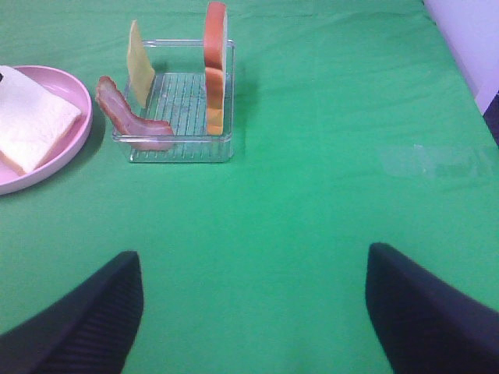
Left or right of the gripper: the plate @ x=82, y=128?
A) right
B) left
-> B
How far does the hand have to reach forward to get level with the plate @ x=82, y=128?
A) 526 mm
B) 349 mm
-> B
